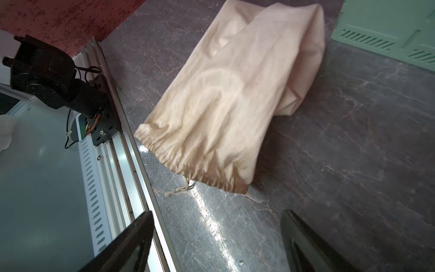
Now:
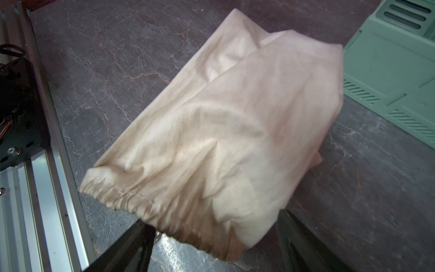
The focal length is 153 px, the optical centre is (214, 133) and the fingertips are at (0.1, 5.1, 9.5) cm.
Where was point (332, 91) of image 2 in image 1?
[294, 44]
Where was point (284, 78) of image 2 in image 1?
[261, 43]
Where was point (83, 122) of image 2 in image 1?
[138, 110]
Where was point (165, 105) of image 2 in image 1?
[184, 80]
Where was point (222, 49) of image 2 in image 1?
[220, 33]
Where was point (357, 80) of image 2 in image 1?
[367, 29]
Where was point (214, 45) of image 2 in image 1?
[213, 31]
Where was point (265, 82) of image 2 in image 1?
[246, 48]
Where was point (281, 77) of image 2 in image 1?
[258, 43]
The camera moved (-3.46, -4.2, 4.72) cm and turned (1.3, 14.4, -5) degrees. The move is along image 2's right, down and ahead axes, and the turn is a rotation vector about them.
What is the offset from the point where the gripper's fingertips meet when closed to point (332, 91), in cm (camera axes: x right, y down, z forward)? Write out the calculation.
Match in image 1: (294, 44)
Lens distortion: small
With the camera's turn undone = (294, 44) rotated by (-1.3, -14.4, 5) degrees = (256, 62)
Shift in x = 256 - 332 = -76 px
Pixels from centre = 256 - 214 = 42 px
Depth = (focal length * move right - pixels from centre * move ahead) / shift = (153 * (-3.46) - 42 * 4.72) / (-76) = (-529.38 - 198.24) / (-76) = -727.62 / (-76) = 9.6 cm
Right of the camera: about 7.4 cm
Down from the camera: about -2.4 cm
Offset = (right, down, depth) - fingertips = (7.4, -2.4, 9.6) - (0.1, 5.1, 9.5) = (7.3, -7.5, 0.1) cm
Would closing now pinch that exact spot? no
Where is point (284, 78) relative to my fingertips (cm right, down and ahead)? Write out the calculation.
Match in image 1: (261, 43)
Lens distortion: small
With the camera's turn undone = (261, 43) rotated by (-1.3, -14.4, 5) degrees = (228, 54)
Shift in x = 228 - 284 = -56 px
Pixels from centre = 228 - 214 = 14 px
Depth = (focal length * move right - pixels from centre * move ahead) / shift = (153 * (-3.46) - 14 * 4.72) / (-56) = (-529.38 - 66.08) / (-56) = -595.46 / (-56) = 10.6 cm
Right of the camera: about 4.9 cm
Down from the camera: about -3.6 cm
Offset = (right, down, depth) - fingertips = (4.9, -3.6, 10.6) - (0.1, 5.1, 9.5) = (4.8, -8.7, 1.1) cm
Would closing now pinch that exact spot? no
